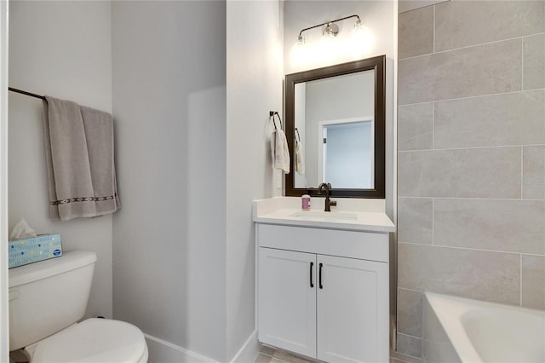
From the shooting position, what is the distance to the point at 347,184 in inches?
68.7

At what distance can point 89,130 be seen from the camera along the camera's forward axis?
52.7 inches

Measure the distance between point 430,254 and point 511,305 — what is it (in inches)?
16.7

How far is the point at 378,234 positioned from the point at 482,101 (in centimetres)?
98

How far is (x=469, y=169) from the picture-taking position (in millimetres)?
1326

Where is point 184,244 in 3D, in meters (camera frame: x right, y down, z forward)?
(-0.49, 0.35, 1.28)

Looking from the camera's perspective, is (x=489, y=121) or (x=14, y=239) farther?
(x=489, y=121)

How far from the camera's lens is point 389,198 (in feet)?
5.28

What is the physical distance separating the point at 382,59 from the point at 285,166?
1.02 meters

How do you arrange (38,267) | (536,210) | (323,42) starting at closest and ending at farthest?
(38,267) < (536,210) < (323,42)

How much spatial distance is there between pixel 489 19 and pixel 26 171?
2.60 m

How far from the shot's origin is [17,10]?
3.62 feet

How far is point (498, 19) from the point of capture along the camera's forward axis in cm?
128

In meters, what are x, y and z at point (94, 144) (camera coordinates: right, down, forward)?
(-1.05, -0.22, 1.36)

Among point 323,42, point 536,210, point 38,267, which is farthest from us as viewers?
point 323,42

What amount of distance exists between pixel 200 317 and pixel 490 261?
1626mm

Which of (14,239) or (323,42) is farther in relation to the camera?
(323,42)

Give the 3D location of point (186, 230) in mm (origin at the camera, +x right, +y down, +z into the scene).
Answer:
(-478, 271, 1277)

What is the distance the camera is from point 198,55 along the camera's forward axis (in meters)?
1.24

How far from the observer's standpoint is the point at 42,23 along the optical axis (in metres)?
1.20

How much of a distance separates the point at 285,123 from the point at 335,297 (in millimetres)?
1320

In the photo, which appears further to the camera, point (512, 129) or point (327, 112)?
point (327, 112)

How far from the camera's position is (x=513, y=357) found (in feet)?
3.66
